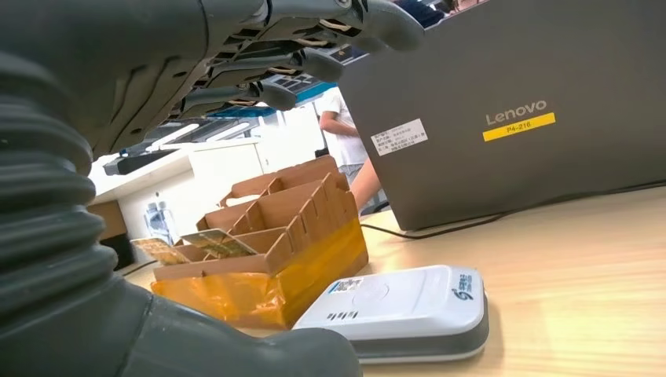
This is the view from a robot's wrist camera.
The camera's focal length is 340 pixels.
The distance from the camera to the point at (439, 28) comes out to 14 inches.
